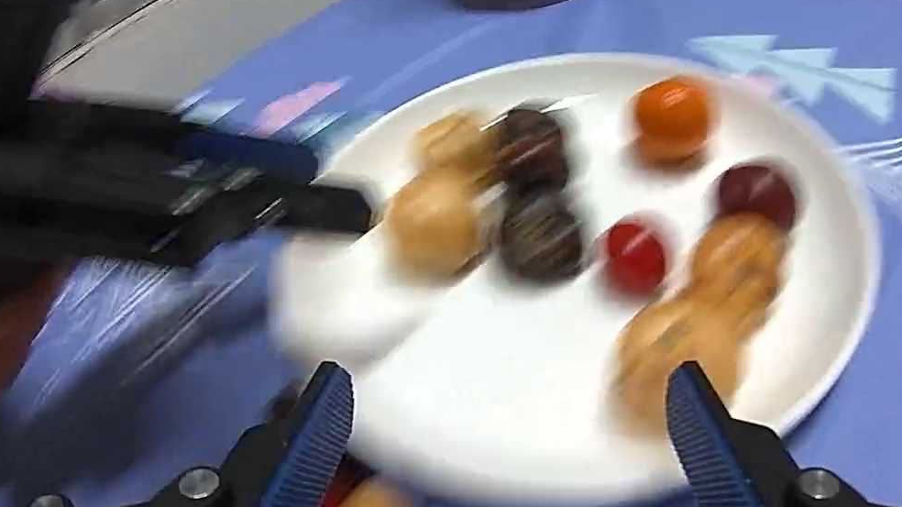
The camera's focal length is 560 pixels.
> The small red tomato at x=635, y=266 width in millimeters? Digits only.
24
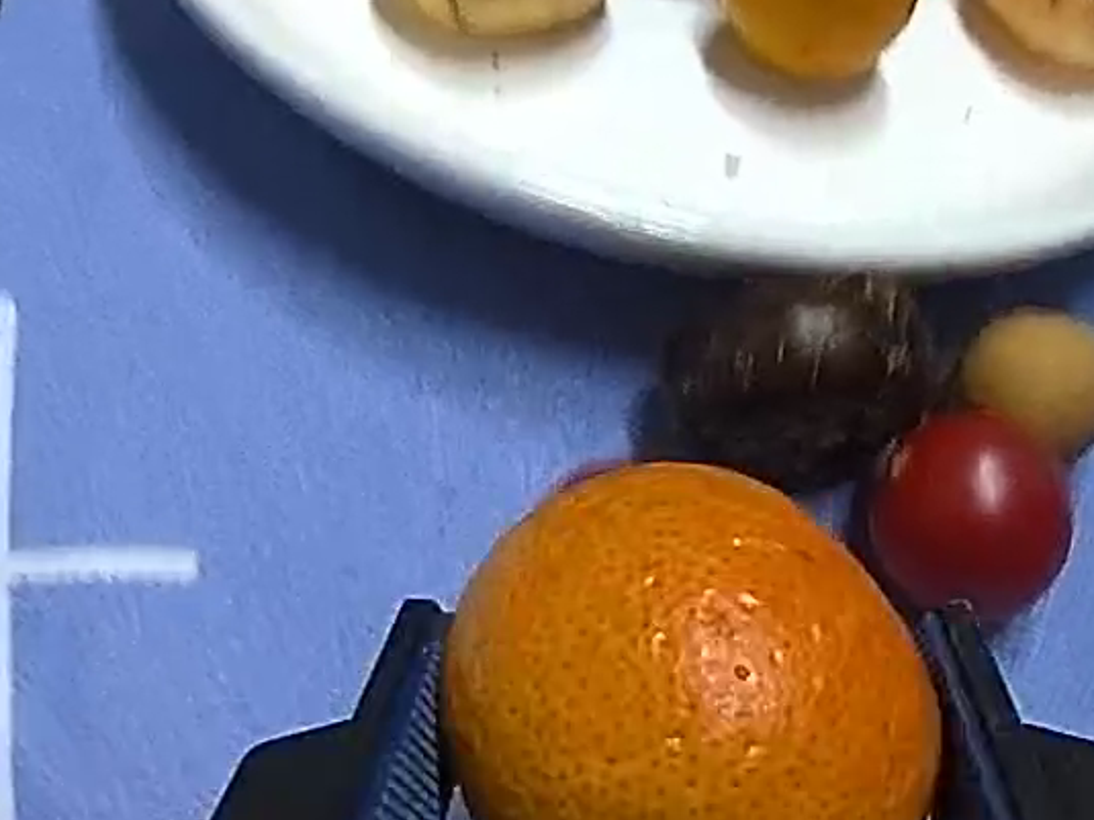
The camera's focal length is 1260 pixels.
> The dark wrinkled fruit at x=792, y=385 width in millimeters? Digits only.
40
